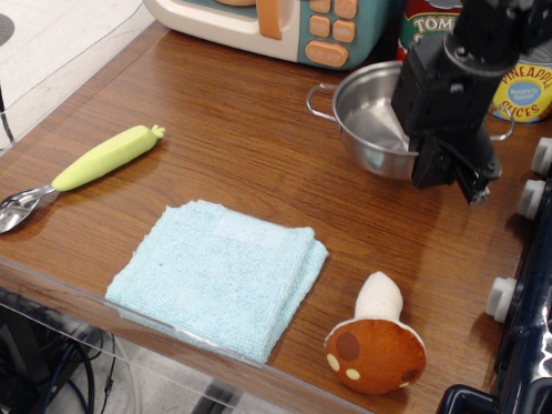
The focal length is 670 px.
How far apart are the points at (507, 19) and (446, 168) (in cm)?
10.6
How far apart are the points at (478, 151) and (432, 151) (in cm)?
3.1
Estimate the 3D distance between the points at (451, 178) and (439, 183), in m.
0.009
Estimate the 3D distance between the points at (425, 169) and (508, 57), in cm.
8.7
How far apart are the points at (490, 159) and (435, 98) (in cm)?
4.7
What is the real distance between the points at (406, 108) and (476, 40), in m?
0.052
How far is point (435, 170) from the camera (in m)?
0.399
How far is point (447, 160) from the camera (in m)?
0.393
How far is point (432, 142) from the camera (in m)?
0.392
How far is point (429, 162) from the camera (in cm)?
40.0
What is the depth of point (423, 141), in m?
0.423
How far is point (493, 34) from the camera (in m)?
0.327
